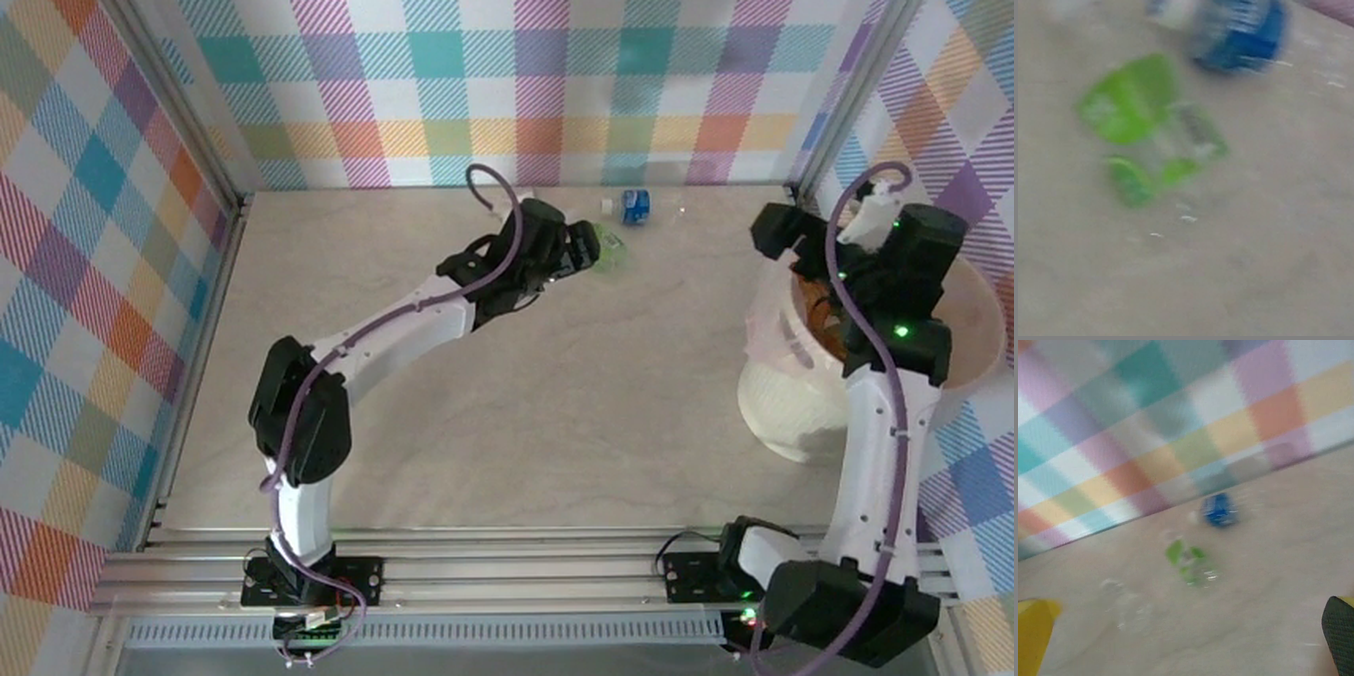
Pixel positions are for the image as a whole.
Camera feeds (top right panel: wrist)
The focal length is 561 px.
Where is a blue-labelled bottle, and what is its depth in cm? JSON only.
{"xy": [1232, 24], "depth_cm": 37.5}
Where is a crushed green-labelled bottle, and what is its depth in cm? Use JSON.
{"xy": [1151, 124], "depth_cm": 31.0}
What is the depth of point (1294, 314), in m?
0.389
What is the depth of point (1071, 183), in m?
0.334
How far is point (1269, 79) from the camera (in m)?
0.461
